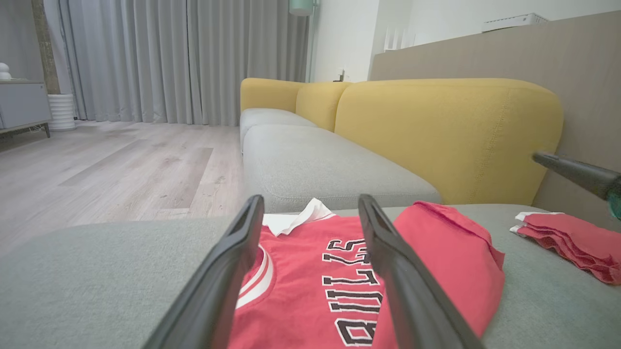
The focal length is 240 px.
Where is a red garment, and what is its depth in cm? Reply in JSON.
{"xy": [449, 240], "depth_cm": 30.0}
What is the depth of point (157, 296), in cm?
22.4
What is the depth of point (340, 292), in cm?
23.8
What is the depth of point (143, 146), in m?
2.017
